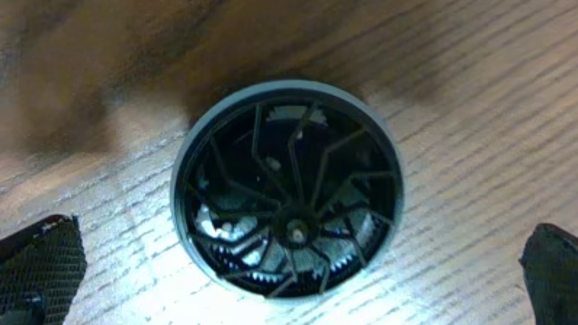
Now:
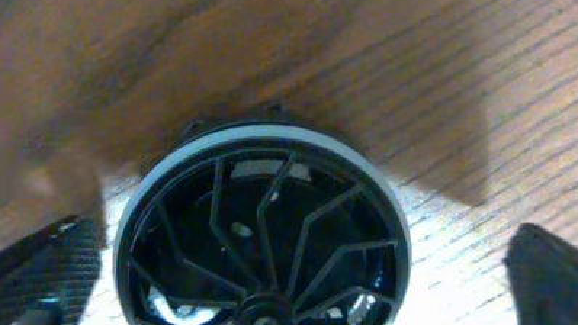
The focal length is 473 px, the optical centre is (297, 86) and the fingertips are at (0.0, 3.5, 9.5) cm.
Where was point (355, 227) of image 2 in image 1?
[362, 160]
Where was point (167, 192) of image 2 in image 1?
[218, 129]
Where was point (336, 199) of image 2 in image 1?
[349, 136]
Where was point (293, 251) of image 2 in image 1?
[315, 174]
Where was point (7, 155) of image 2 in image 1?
[77, 111]
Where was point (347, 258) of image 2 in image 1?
[356, 183]
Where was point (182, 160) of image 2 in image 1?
[229, 105]
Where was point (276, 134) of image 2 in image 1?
[303, 86]
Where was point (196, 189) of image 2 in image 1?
[238, 130]
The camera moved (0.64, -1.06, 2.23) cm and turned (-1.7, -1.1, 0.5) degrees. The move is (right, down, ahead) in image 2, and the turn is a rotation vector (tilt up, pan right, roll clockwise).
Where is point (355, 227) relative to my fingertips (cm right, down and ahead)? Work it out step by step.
Same point in image 1: (362, 160)
Lens distortion: small
Corrected for the turn = (362, 160) rotated by (1.7, 1.1, -0.5) degrees = (372, 145)
Parallax in y = 145 − 227 = -82 px
Pixels from centre = 145 − 86 = 59 px
Depth = (focal length × move down − pixels from centre × move ahead) ÷ parallax = (473 × (-1.06) − 59 × 2.23) ÷ (-82) = (-501.38 − 131.57) ÷ (-82) = -632.95 ÷ (-82) = 7.7 cm
Right of the camera = (x − centre x) × depth ÷ focal length = (355 − 297) × 7.7 ÷ 473 = 0.9 cm
Down from the camera = (y − centre y) × depth ÷ focal length = (227 − 86) × 7.7 ÷ 473 = 2.3 cm
From the fingertips = (right, down, depth) − fingertips = (0.9, 2.3, 7.7) − (0.0, 3.5, 9.5) = (0.9, -1.2, -1.8) cm
Is that point where the fingertips would close? no
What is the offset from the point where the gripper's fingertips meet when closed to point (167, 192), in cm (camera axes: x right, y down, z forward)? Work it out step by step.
Same point in image 1: (218, 129)
Lens distortion: small
Corrected for the turn = (218, 129) rotated by (1.7, 1.1, -0.5) degrees = (228, 115)
Parallax in y = 115 − 192 = -77 px
Pixels from centre = 115 − 86 = 29 px
Depth = (focal length × move down − pixels from centre × move ahead) ÷ parallax = (473 × (-1.06) − 29 × 2.23) ÷ (-77) = (-501.38 − 64.67) ÷ (-77) = -566.05 ÷ (-77) = 7.4 cm
Right of the camera = (x − centre x) × depth ÷ focal length = (167 − 297) × 7.4 ÷ 473 = -2.0 cm
Down from the camera = (y − centre y) × depth ÷ focal length = (192 − 86) × 7.4 ÷ 473 = 1.7 cm
From the fingertips = (right, down, depth) − fingertips = (-2.0, 1.7, 7.4) − (0.0, 3.5, 9.5) = (-2.0, -1.8, -2.1) cm
Is that point where the fingertips would close? no
